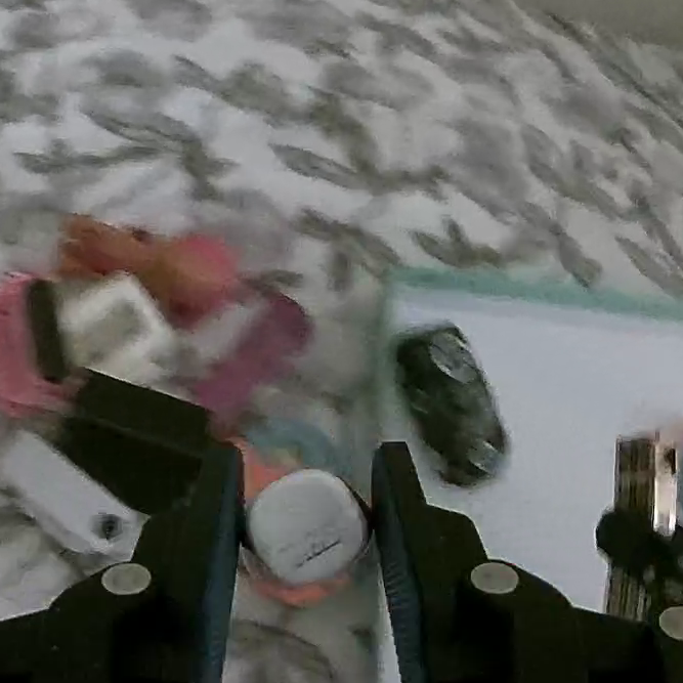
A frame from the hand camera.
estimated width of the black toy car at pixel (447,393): 0.03 metres
